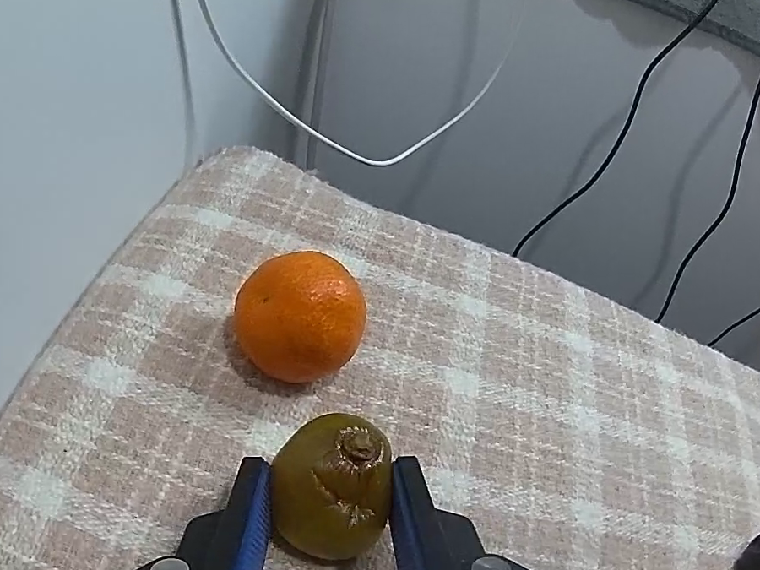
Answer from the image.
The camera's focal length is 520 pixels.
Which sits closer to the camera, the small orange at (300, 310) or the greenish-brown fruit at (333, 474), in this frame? greenish-brown fruit
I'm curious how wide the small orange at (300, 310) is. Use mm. 36
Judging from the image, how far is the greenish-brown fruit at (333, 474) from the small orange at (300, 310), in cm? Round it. 4
